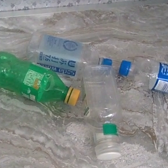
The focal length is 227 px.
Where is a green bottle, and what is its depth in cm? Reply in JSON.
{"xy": [26, 78], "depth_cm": 36.9}
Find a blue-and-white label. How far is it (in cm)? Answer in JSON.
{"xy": [60, 56], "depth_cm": 40.9}
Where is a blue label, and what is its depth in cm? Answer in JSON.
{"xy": [167, 76], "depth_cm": 42.7}
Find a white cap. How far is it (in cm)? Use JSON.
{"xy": [108, 152], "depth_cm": 34.1}
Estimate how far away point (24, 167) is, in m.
0.353
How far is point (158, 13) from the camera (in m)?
0.614
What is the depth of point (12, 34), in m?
0.489
